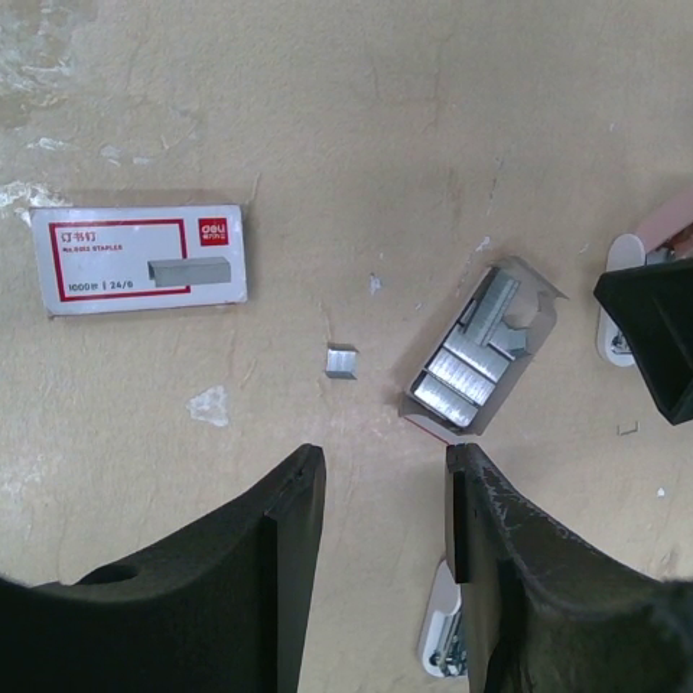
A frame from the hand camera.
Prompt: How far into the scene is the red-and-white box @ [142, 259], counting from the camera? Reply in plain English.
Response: 21.9 cm, roughly.

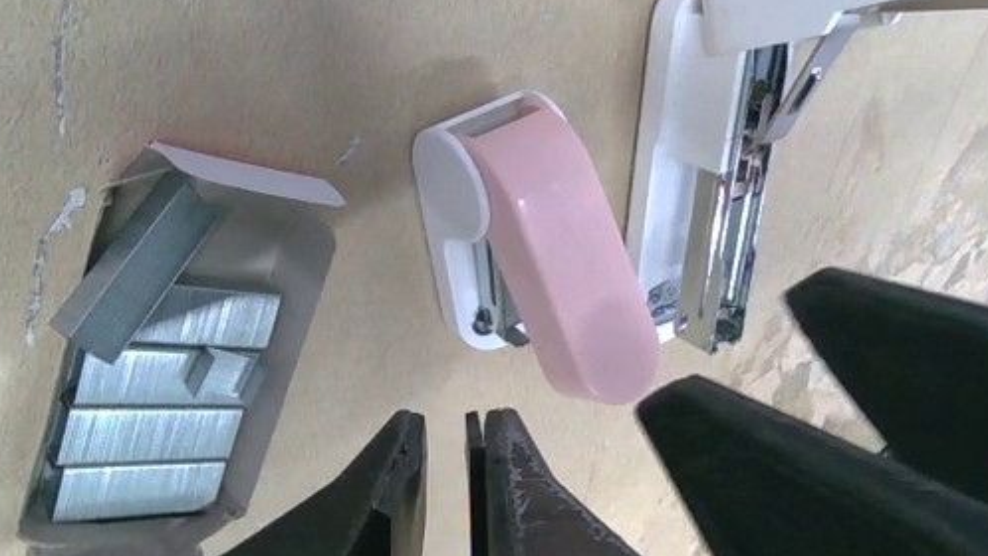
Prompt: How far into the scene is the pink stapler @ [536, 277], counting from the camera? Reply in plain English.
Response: 17.2 cm, roughly.

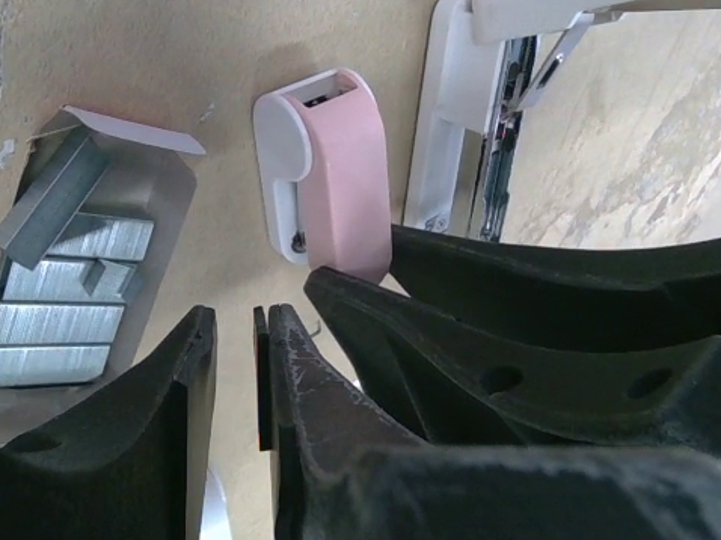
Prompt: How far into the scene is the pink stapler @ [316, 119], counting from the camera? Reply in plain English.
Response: 17.0 cm, roughly.

